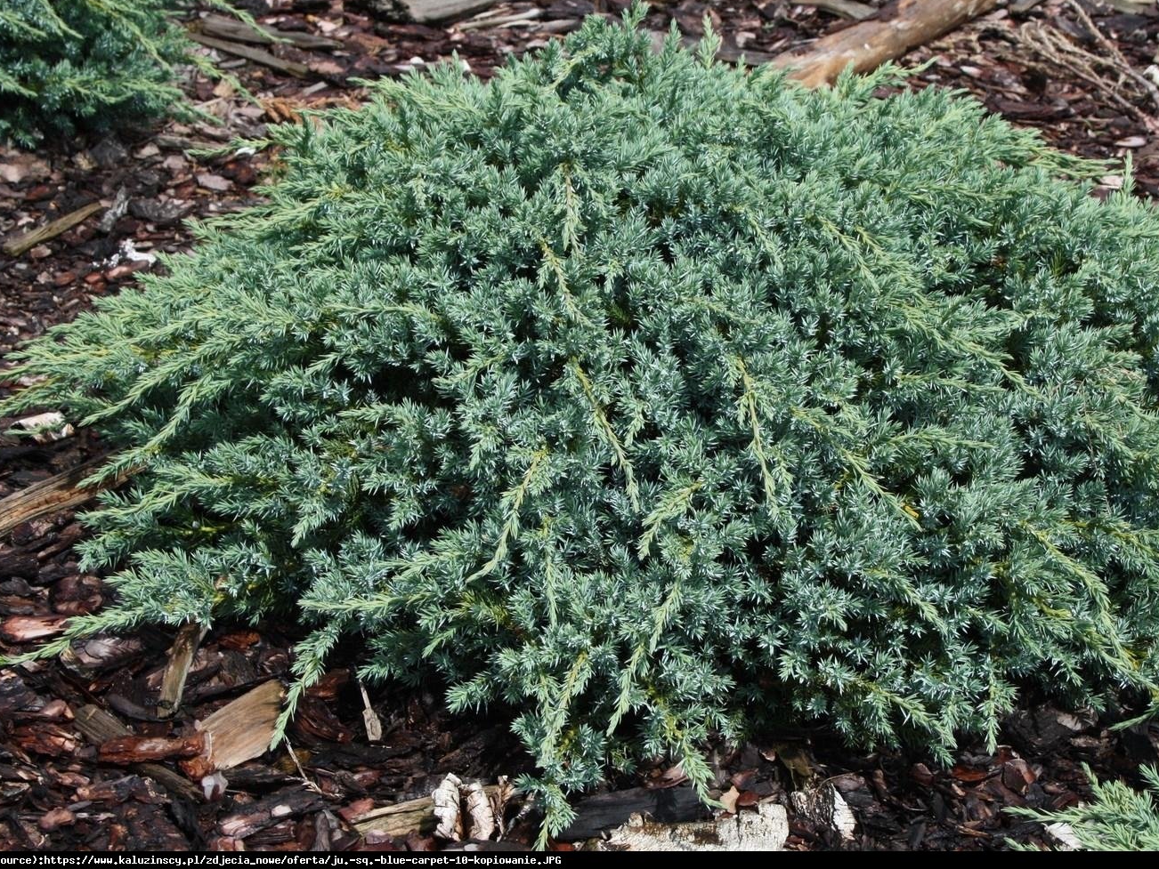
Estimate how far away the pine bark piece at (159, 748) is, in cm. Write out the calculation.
Opposite edges: (98, 753), (207, 743)
Physical span: about 29.3 cm
Span in the image = sqrt((207 - 98)^2 + (753 - 743)^2) = 109 px
Focal length: about 1160 px
Distance = focal length * physical span / span in the image = 1160 * 29.3 / 109 = 311.8 cm
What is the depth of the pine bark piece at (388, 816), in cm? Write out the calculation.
Opposite edges: (351, 826), (434, 805)
Physical span: about 21.7 cm
Span in the image = sqrt((434 - 351)^2 + (826 - 805)^2) = 86 px
Distance = focal length * physical span / span in the image = 1160 * 21.7 / 86 = 292.7 cm
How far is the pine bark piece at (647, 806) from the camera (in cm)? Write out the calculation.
Opposite edges: (558, 837), (710, 810)
Physical span: about 39.3 cm
Span in the image = sqrt((710 - 558)^2 + (837 - 810)^2) = 154 px
Distance = focal length * physical span / span in the image = 1160 * 39.3 / 154 = 296.0 cm
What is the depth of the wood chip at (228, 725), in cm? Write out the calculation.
Opposite edges: (180, 766), (280, 706)
Physical span: about 31.7 cm
Span in the image = sqrt((280 - 180)^2 + (766 - 706)^2) = 117 px
Distance = focal length * physical span / span in the image = 1160 * 31.7 / 117 = 314.3 cm
